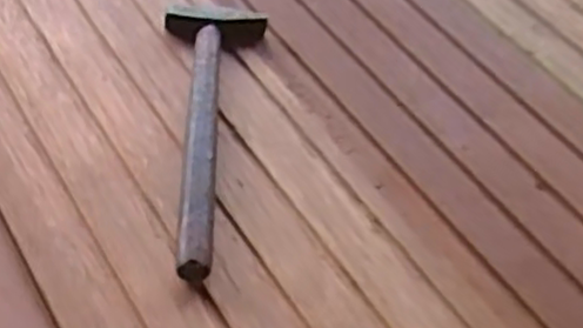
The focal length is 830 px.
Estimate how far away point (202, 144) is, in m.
0.65
